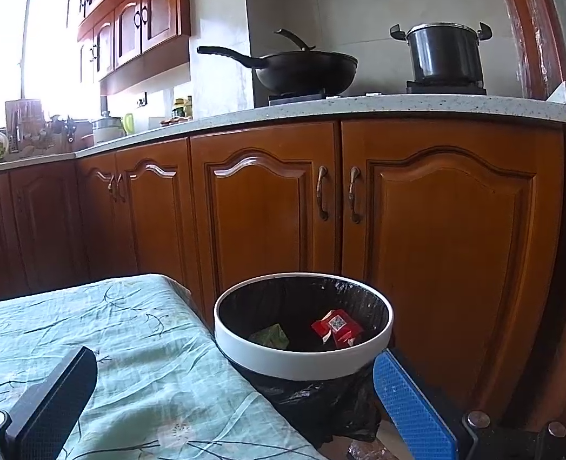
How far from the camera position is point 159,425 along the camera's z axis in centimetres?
20.7

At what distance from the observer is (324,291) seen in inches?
17.53

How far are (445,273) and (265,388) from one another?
44.7cm

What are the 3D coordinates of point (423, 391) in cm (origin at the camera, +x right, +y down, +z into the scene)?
(4.1, 4.4, 8.1)

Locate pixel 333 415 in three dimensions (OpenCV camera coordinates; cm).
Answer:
(4.9, 16.1, 25.9)

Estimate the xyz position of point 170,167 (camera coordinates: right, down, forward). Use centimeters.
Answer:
(-33.5, -19.4, 95.5)

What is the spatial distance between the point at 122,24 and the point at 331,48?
1135 millimetres

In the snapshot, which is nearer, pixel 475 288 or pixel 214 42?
pixel 475 288

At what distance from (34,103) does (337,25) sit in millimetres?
1653

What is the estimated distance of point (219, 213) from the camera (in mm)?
876

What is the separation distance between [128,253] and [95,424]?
1.131 meters

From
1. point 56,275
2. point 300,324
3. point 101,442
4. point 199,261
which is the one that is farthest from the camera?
point 56,275

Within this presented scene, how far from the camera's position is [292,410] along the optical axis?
259 mm

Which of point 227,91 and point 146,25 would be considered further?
point 146,25

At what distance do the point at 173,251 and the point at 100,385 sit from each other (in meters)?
0.813

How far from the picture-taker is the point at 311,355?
10.38 inches

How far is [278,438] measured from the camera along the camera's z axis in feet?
0.673

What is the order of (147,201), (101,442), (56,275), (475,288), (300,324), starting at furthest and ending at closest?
1. (56,275)
2. (147,201)
3. (475,288)
4. (300,324)
5. (101,442)

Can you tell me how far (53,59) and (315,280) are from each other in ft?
7.864

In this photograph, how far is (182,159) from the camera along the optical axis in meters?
0.920

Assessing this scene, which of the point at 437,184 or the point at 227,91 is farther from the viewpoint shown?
the point at 227,91

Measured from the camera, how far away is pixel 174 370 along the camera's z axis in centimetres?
28.2

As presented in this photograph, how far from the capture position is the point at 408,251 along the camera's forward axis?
613 millimetres
